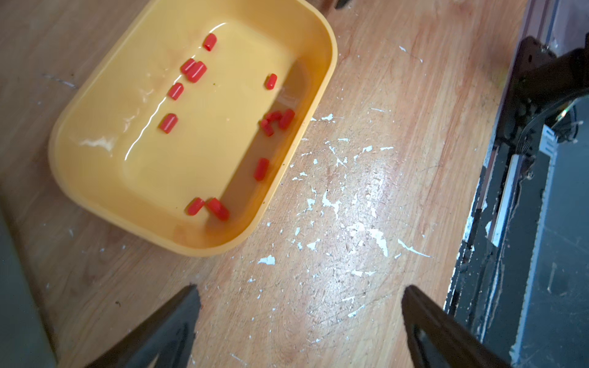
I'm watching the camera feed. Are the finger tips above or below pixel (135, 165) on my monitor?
Below
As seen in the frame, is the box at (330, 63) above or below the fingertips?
Above
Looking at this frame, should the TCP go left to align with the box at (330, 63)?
No
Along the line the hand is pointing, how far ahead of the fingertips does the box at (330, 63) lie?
17.0 cm
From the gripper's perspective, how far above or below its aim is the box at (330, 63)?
Up by 9.1 cm
